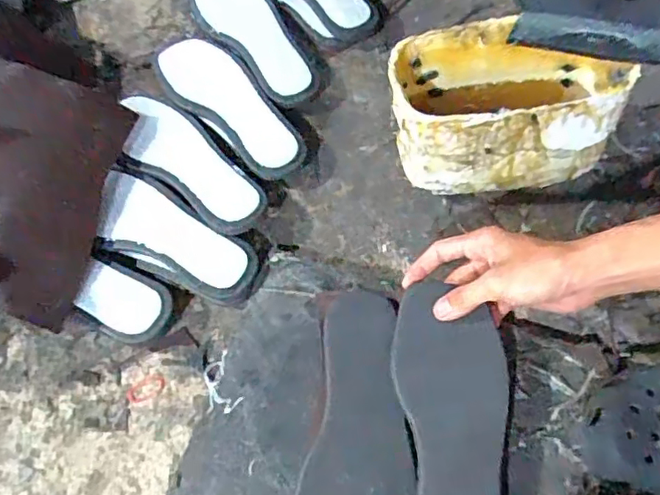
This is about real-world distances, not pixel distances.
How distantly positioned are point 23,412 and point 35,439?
0.030 metres

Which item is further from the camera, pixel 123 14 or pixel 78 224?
pixel 123 14

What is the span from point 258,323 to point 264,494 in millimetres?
149

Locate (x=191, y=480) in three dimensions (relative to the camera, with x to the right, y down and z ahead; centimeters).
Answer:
(-11.6, 19.5, 48.2)

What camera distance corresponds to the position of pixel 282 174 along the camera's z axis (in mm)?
608

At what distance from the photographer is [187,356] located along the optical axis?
550mm

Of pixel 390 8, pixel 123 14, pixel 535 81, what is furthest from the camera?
pixel 123 14

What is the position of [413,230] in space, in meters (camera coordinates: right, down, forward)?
(0.084, -0.017, 0.576)

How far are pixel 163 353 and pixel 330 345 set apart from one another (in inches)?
6.62

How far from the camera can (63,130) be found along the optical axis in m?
0.606

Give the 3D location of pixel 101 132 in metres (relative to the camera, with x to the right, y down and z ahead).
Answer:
(-0.248, -0.125, 0.624)

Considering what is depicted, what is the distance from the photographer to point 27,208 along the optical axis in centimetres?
56.2

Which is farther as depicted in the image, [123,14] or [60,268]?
[123,14]

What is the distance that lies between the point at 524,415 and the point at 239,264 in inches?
11.45

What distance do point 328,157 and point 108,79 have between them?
30.9 cm

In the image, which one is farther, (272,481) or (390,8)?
(390,8)

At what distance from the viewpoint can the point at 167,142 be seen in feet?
2.089

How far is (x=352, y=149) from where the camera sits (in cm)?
63.0

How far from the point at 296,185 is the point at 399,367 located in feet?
0.738

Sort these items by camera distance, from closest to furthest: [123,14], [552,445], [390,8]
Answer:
[552,445] < [390,8] < [123,14]

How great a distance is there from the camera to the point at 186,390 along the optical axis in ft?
1.758

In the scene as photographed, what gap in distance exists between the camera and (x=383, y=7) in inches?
28.60

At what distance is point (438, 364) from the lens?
0.498 m
